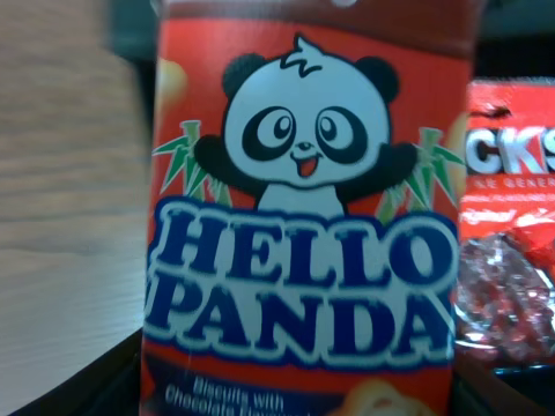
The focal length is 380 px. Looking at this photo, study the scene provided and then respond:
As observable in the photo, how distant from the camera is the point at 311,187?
0.067 metres

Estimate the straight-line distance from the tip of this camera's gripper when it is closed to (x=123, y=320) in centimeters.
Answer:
14.9

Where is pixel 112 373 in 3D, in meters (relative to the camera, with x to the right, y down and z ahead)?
(-0.029, 0.030, 0.067)

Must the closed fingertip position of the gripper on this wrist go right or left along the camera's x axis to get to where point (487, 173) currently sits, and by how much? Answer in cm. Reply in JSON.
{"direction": "right", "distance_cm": 9.0}

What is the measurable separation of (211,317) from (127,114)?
0.157m

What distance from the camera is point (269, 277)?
0.212 feet

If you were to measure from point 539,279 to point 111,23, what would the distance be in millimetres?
241

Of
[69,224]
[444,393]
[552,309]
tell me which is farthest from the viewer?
[69,224]

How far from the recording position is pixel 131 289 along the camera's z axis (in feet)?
0.685

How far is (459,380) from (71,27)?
215 mm

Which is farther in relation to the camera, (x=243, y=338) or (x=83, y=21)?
(x=83, y=21)

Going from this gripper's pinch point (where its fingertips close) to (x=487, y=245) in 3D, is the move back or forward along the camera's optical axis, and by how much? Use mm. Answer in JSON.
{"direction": "forward", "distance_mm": 75}

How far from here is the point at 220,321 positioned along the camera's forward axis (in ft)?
0.213

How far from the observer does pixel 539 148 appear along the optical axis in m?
0.161

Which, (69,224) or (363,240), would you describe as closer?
(363,240)

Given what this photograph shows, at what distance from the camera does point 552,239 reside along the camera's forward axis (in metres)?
0.172

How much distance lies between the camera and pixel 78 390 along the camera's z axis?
0.199 ft

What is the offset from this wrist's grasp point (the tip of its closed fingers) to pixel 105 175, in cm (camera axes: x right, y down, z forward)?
(-9.0, -5.1, 10.2)

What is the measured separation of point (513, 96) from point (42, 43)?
0.221 m

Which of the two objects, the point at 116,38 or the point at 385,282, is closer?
the point at 385,282

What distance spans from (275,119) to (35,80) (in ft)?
0.579

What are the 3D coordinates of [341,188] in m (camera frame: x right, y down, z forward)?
(0.011, -0.003, 0.066)

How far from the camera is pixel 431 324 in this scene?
64mm

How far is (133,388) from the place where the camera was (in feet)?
0.230

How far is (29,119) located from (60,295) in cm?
9.5

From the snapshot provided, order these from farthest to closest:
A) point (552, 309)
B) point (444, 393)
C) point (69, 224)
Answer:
1. point (69, 224)
2. point (552, 309)
3. point (444, 393)

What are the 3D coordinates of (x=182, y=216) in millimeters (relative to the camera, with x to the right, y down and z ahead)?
(-17, 2, 68)
